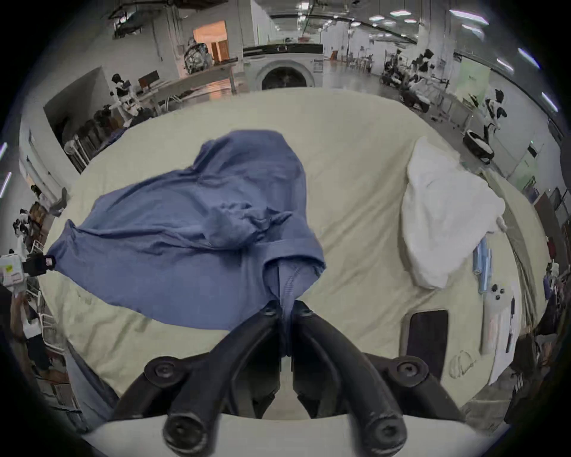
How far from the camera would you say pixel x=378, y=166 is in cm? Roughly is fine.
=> About 29 centimetres.
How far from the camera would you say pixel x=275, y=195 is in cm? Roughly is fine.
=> About 25 centimetres.
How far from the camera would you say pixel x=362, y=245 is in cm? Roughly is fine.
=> About 21 centimetres.
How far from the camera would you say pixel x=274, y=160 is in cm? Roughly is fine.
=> About 29 centimetres.
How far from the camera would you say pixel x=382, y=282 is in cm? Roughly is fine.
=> About 19 centimetres.
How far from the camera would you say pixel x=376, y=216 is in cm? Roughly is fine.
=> About 23 centimetres.
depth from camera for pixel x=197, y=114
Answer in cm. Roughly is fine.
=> About 54 centimetres.
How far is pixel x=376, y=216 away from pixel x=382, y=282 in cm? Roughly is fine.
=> About 10 centimetres.
